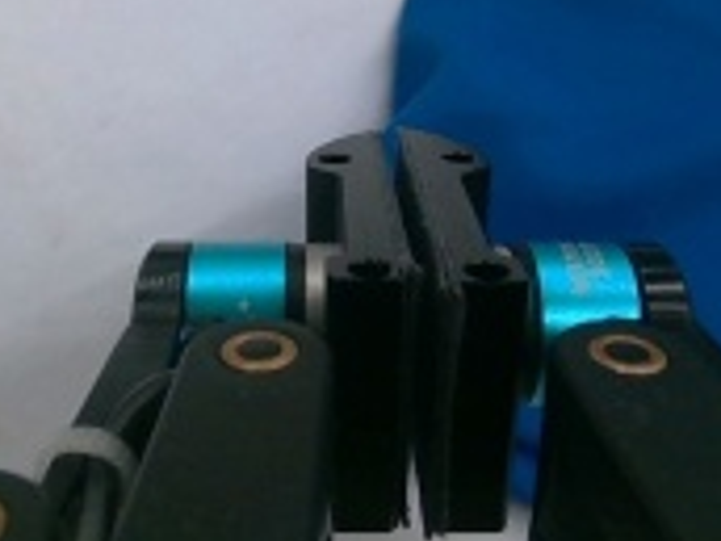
<question>Is the surface at 429,10 nearer to the point the photo was taken from than the surface at 287,186? (Y/N)</question>
<answer>N.</answer>
<question>Could you estimate how far the surface at 203,383 is from the camera? Answer in a sentence.</question>
<answer>The surface at 203,383 sits about 7.1 cm away.</answer>
<question>the depth at the surface at 27,90? Answer in a sentence.</question>
<answer>Its depth is about 13.1 cm.</answer>
<question>Work out how far the surface at 639,362 is from the surface at 429,10. Answer in a sentence.</question>
<answer>I get 10.1 cm.</answer>
<question>What's the depth to the surface at 572,257? Answer in a sentence.</question>
<answer>I'd estimate 9.2 cm.</answer>
